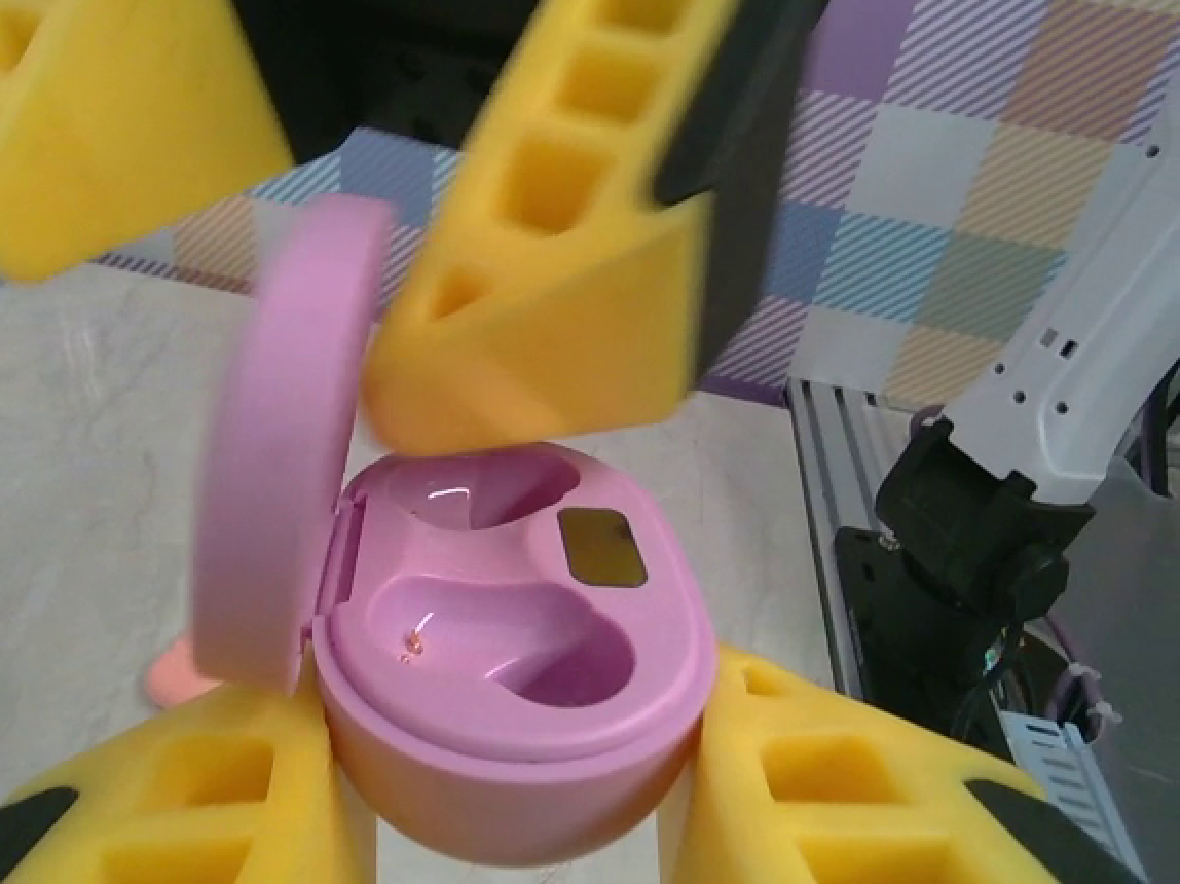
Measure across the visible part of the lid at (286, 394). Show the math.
Actual size: about 4.3 cm
Edge pixels: (229, 682), (326, 198)
Size in the image = sqrt((326 - 229)^2 + (682 - 198)^2) = 494 px
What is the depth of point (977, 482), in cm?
39.4
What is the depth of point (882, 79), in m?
0.614
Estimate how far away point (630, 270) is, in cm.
7.6
